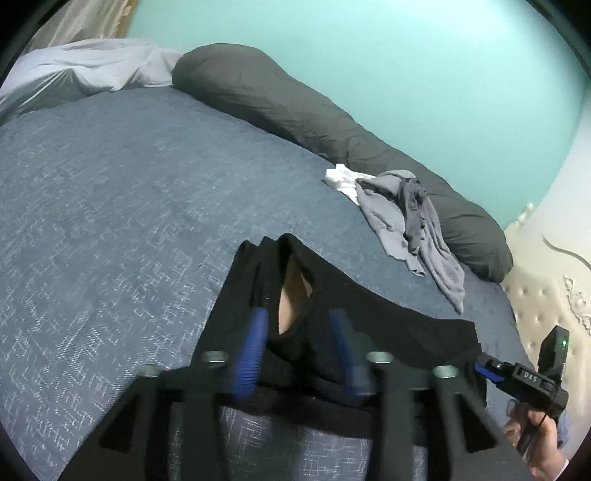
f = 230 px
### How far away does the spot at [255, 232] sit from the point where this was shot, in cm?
30.1 centimetres.

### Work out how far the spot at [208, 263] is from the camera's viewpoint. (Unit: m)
The spot at [208, 263] sits about 0.227 metres away.

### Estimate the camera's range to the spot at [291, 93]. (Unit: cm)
Its depth is about 63.3 centimetres.

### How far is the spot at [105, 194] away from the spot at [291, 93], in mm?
It comes to 665 millimetres.

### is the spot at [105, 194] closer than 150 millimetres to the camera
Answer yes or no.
No.

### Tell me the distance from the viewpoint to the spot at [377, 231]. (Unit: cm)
52.5 centimetres from the camera.

